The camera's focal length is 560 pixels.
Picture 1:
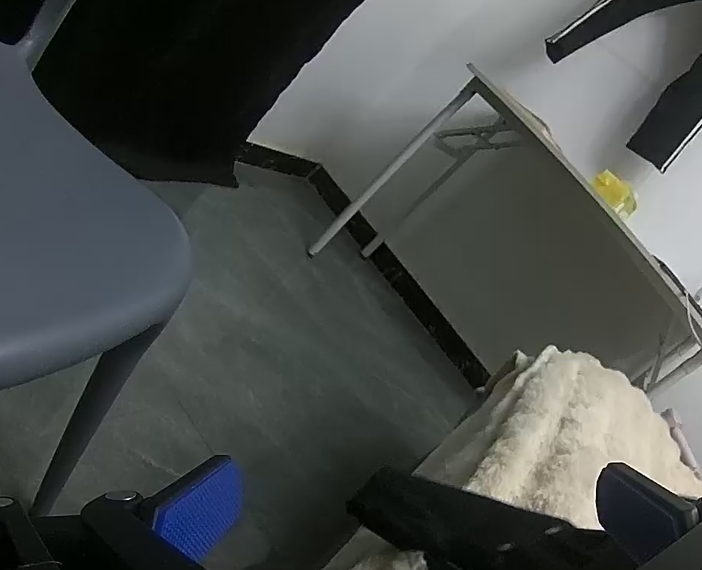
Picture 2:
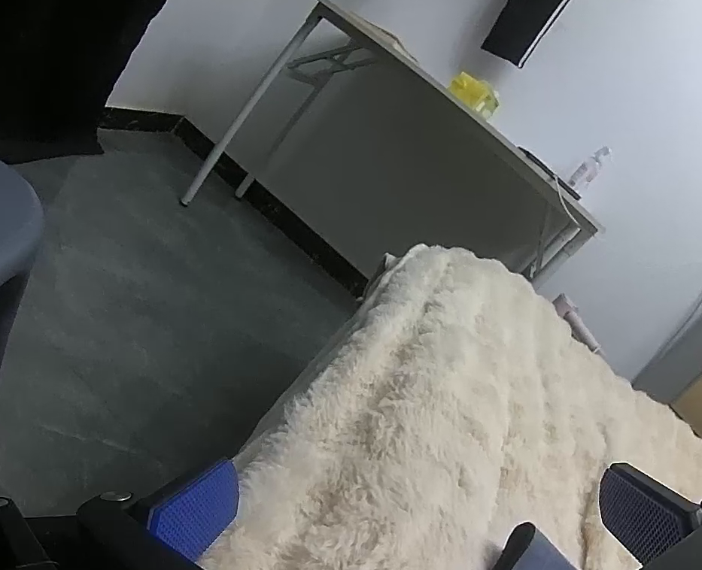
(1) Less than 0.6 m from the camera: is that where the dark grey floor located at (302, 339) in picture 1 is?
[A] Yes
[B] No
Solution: [B] No
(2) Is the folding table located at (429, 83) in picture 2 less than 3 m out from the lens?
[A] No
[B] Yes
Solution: [B] Yes
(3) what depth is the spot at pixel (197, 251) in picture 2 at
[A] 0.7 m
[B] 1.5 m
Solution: [B] 1.5 m
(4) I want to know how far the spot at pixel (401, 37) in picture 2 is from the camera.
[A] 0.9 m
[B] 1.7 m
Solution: [B] 1.7 m
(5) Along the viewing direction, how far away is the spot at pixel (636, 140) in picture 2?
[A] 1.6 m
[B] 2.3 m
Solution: [A] 1.6 m
